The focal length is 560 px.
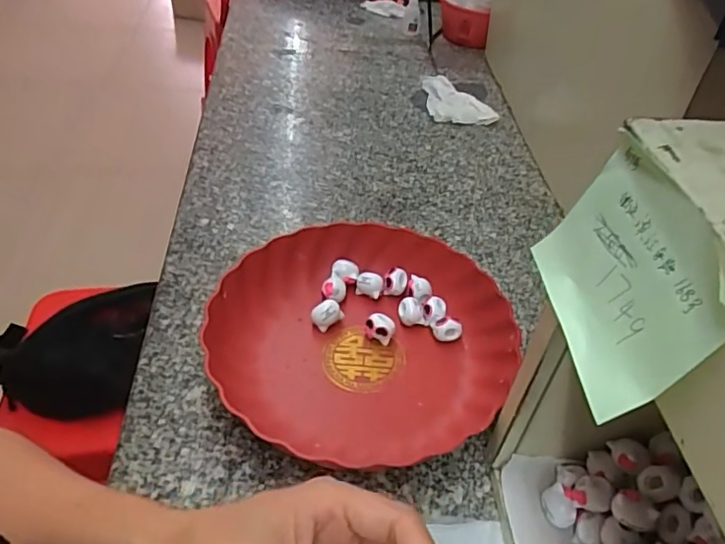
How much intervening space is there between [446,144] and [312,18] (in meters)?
0.511

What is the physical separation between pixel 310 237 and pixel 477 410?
22.1 centimetres

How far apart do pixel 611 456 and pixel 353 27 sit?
3.096 ft

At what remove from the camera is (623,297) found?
0.697 feet

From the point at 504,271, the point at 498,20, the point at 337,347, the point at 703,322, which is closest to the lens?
the point at 703,322

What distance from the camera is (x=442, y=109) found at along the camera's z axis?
0.828 metres

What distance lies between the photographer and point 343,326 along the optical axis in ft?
1.655

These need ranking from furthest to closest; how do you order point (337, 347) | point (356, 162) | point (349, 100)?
point (349, 100), point (356, 162), point (337, 347)

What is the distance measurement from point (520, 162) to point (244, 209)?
371 millimetres

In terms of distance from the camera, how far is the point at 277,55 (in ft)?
3.182

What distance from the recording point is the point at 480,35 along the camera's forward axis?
39.29 inches

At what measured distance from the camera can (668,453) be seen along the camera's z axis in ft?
1.165

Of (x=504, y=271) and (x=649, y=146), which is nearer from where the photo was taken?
(x=649, y=146)

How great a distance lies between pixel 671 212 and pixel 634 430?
0.219m

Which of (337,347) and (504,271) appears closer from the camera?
(337,347)

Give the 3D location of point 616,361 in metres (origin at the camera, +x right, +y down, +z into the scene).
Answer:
(0.095, 0.034, 0.205)

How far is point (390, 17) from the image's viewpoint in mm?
1129

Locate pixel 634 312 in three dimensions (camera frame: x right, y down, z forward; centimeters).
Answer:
(10.2, 1.5, 20.5)

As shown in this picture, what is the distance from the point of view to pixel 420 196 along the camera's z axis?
67.2cm

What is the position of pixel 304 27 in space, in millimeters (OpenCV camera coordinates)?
(-108, -462, 1071)

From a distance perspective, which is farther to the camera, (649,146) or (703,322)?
(649,146)

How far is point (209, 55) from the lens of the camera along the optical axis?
1.990 meters

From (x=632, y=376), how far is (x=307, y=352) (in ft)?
1.056
